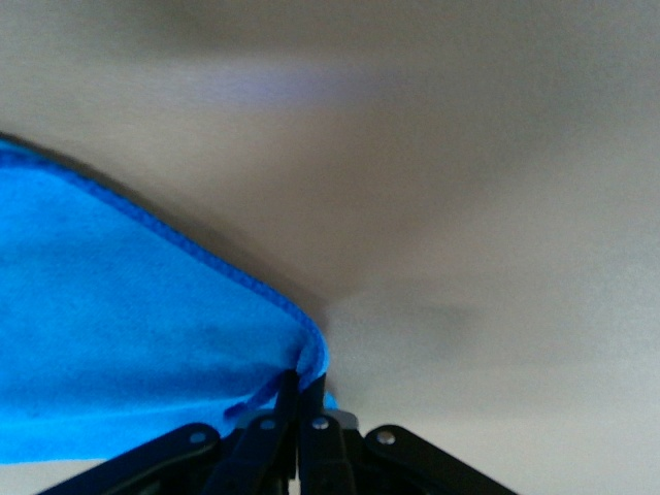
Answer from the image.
Find the distance between the blue cloth located at (124, 352) and the camera. A rough figure will do. 14 cm or so.
What's the straight distance from pixel (473, 99) over to the blue cloth located at (124, 352)? A rough figure will do. Roughly 14 cm in a straight line.
So is pixel (137, 131) further from the camera than 20 cm, would you say? No.
What's the front-to-back distance from pixel (473, 99) to pixel (443, 385), relative to the camera? A rough figure will do. 7 cm.
Give me the range from the camera to pixel (604, 18). A rough figure will do. I'd estimate 8 cm.
Along the viewing direction, how far away is pixel (187, 92)? A rough figure will do. Roughly 9 cm.
How much distance separates the camera from pixel (590, 34)? A rough figure will do. 8 cm, roughly.
